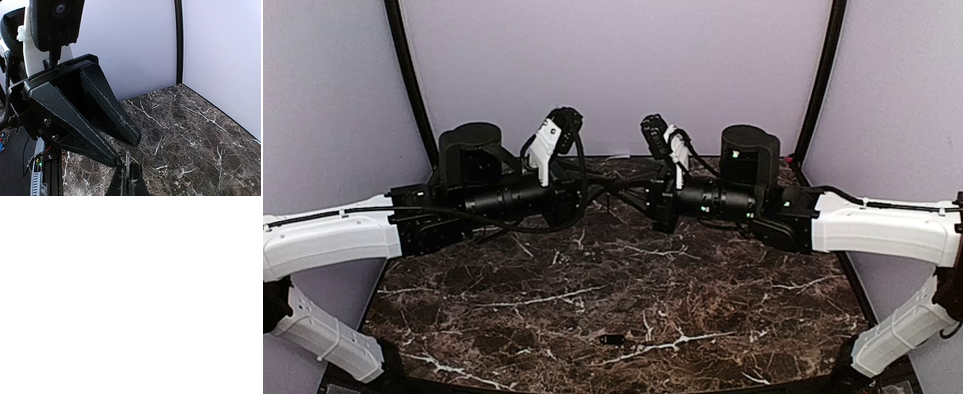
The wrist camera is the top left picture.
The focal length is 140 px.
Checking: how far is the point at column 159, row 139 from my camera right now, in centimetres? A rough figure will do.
48 cm, roughly.
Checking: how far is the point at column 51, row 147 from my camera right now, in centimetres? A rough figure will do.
49 cm, roughly.
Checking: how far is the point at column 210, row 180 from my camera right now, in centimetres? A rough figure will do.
31 cm, roughly.
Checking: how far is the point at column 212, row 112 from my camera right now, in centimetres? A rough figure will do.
56 cm, roughly.
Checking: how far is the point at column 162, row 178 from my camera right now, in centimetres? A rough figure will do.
35 cm, roughly.
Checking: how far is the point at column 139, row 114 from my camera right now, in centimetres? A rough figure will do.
62 cm, roughly.
